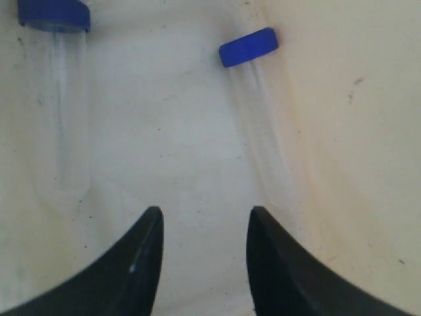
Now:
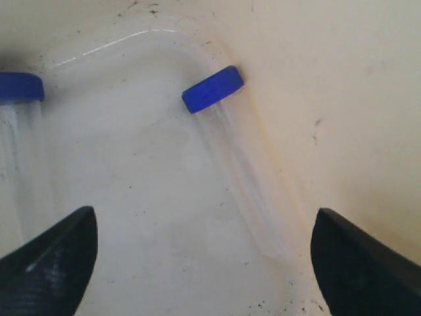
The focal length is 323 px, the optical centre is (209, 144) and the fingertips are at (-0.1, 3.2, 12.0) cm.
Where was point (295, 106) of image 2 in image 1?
[334, 68]
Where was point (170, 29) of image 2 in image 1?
out of view
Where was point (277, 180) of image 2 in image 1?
[295, 140]
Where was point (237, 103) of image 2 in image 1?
[269, 64]
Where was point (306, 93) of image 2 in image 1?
[351, 54]
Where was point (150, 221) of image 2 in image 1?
[173, 164]
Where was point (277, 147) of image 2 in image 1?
[303, 108]
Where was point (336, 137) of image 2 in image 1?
[374, 95]
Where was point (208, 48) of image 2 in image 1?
[246, 8]
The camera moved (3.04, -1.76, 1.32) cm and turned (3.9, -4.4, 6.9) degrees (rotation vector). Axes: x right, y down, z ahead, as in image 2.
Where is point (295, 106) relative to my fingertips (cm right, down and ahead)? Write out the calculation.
Match in image 1: (334, 68)
Lens distortion: small
Without the rotation = (334, 68) rotated by (-3.9, 4.4, -6.9) degrees = (352, 73)
Shift in x = 352 - 295 = 57 px
Pixels from centre = 352 - 209 = 143 px
Depth = (focal length * move right - pixels from centre * move ahead) / shift = (323 * 3.04 - 143 * 1.32) / 57 = (981.92 - 188.76) / 57 = 793.16 / 57 = 13.9 cm
Right of the camera = (x - centre x) * depth / focal length = (295 - 209) * 13.9 / 323 = 3.7 cm
Down from the camera = (y - centre y) * depth / focal length = (106 - 144) * 13.9 / 323 = -1.6 cm
Offset = (right, down, depth) - fingertips = (3.7, -1.6, 13.9) - (-0.1, 3.2, 12.0) = (3.8, -4.8, 1.9) cm
Between the fingers? no
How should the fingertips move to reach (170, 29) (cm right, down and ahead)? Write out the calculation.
Match in image 1: out of view, so can't triangulate
Depth: about 18.3 cm
Right of the camera = (x - centre x) * depth / focal length = (170 - 209) * 18.3 / 323 = -2.2 cm
Down from the camera = (y - centre y) * depth / focal length = (29 - 144) * 18.3 / 323 = -6.5 cm
Offset = (right, down, depth) - fingertips = (-2.2, -6.5, 18.3) - (-0.1, 3.2, 12.0) = (-2.1, -9.7, 6.3) cm
Between the fingers? no
